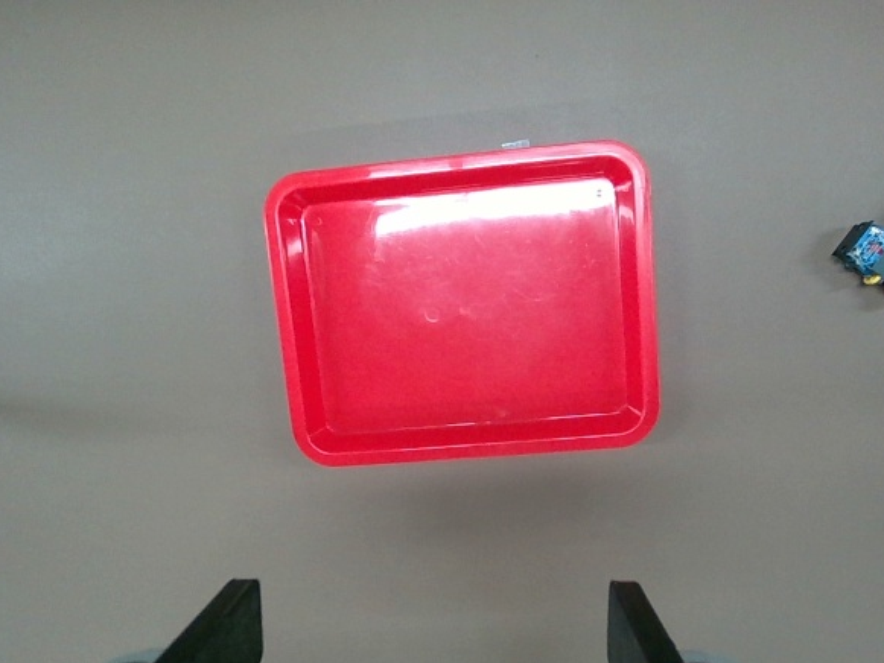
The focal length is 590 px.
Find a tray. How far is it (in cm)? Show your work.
Position in the image: (466, 295)
Edges: (279, 320), (653, 290)
Size in pixels = √((653 - 279)² + (320 - 290)²) = 375 px
True size ≈ 33.2 cm
Distance from the camera = focal length × true size / size in pixels = 590 × 33.2 / 375 = 52.2 cm
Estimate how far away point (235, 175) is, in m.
0.540
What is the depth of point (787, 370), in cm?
54.0
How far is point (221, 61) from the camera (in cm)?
52.3
